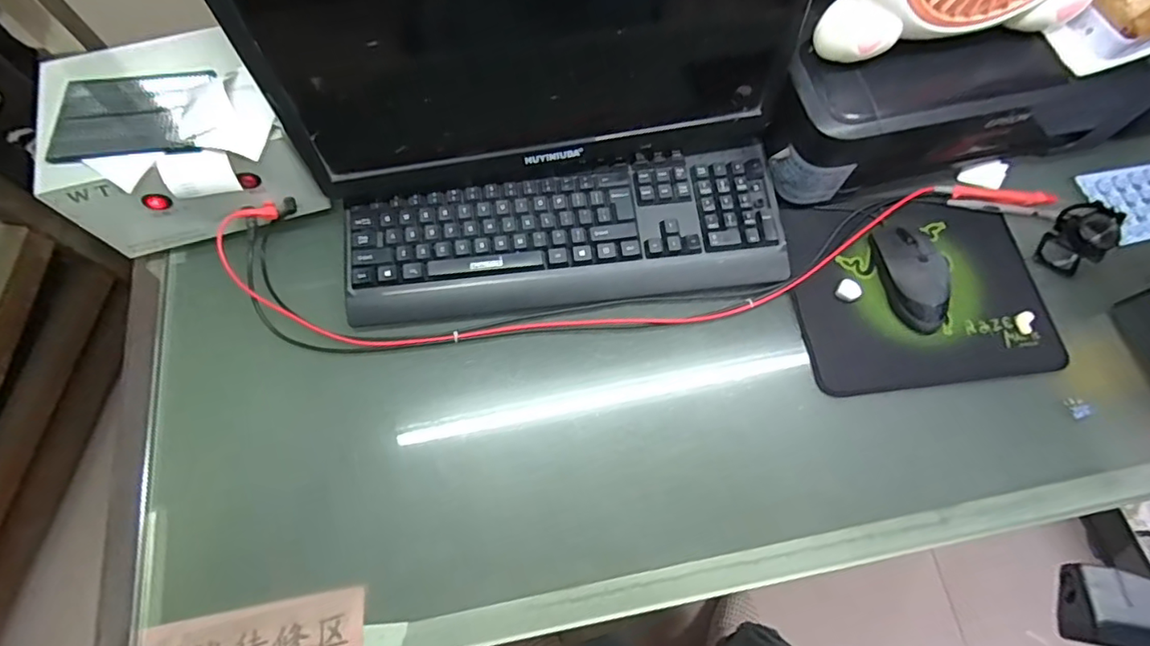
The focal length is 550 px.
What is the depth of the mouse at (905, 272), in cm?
55.0
